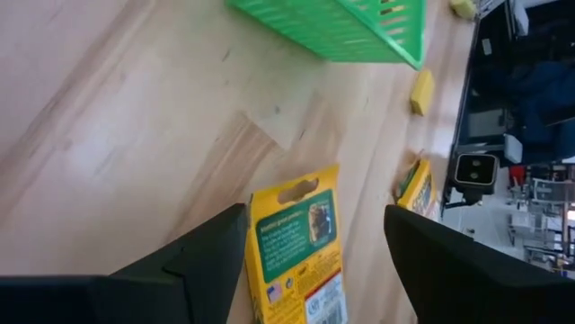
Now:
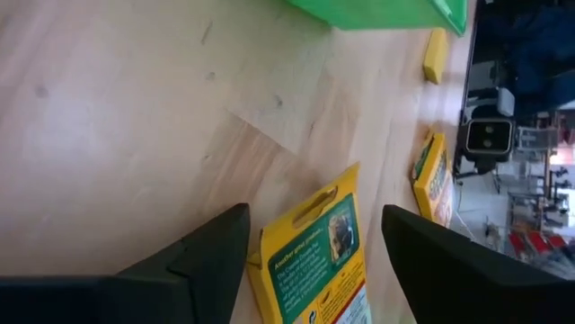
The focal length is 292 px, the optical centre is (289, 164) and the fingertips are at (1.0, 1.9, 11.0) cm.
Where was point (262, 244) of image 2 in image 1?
[252, 207]
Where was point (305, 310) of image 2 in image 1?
[283, 274]
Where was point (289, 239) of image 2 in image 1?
[274, 211]
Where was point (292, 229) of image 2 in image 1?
[277, 202]
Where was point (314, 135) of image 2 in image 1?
[303, 140]
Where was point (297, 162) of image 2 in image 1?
[288, 158]
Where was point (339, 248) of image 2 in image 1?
[317, 232]
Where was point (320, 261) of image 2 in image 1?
[299, 238]
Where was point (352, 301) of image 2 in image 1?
[327, 283]
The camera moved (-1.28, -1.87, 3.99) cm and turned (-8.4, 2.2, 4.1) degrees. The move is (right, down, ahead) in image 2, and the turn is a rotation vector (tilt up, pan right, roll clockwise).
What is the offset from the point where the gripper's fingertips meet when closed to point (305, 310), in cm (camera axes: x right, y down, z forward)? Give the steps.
Match in image 1: (283, 274)
Lens distortion: small
With the camera's turn undone = (283, 274) rotated by (8.4, -2.2, -4.1) degrees = (278, 228)
Parallax in y = 228 − 310 = -82 px
Pixels from centre = 228 − 164 = 64 px
Depth = (focal length × move down − pixels from centre × move ahead) / parallax = (292 × (-1.87) − 64 × 3.99) / (-82) = (-546.04 − 255.36) / (-82) = -801.4 / (-82) = 9.8 cm
Right of the camera = (x − centre x) × depth / focal length = (305 − 289) × 9.8 / 292 = 0.5 cm
Down from the camera = (y − centre y) × depth / focal length = (310 − 164) × 9.8 / 292 = 4.9 cm
Offset = (right, down, depth) − fingertips = (0.5, 4.9, 9.8) − (1.0, 1.9, 11.0) = (-0.5, 3.0, -1.2) cm
Between the fingers? no
